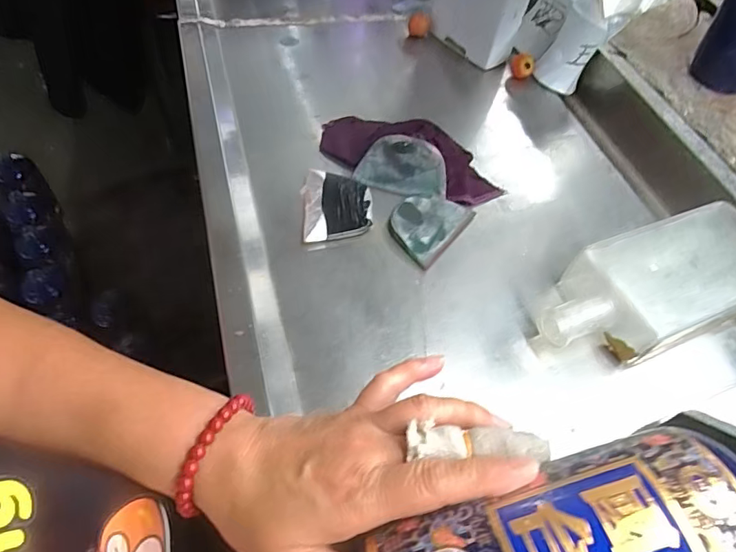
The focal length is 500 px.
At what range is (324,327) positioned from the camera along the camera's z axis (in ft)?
1.234

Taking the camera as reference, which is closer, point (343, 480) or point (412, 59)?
point (343, 480)

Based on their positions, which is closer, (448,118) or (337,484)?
(337,484)

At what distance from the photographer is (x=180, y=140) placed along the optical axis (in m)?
1.396

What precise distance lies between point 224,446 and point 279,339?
2.418 ft

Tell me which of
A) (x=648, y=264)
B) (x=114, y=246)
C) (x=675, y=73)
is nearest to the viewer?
(x=648, y=264)

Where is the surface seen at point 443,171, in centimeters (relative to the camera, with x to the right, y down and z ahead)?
(7.0, -9.8, 46.9)

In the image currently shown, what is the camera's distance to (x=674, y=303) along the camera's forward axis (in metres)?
0.375

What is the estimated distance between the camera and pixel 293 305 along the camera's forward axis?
38.3cm

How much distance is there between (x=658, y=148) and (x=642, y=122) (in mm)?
39

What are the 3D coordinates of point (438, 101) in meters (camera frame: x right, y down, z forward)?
(0.091, -0.226, 0.649)

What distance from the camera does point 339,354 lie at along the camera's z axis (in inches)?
14.45

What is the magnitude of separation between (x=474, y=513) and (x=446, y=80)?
1.826ft

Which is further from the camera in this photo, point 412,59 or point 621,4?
point 412,59

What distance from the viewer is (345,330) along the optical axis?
1.242 ft

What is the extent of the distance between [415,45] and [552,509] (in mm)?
580

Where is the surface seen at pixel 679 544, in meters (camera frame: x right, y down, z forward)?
(0.114, 0.098, 0.183)

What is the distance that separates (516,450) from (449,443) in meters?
0.030

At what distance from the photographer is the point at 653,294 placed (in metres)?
0.378

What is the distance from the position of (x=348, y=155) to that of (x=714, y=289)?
32.9 cm

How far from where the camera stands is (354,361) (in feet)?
1.201

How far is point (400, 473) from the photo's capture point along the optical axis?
8.81 inches

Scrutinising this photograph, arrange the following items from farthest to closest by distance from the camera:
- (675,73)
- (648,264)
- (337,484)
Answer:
1. (675,73)
2. (648,264)
3. (337,484)
